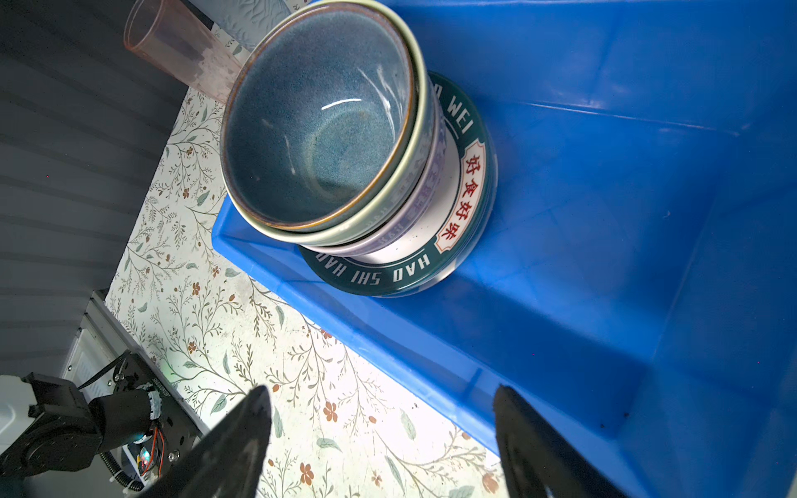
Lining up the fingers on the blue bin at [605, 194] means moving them 17.2cm right and 2.3cm up.
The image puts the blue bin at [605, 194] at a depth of 21.4cm.
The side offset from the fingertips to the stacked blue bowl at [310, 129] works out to 6.0cm left.
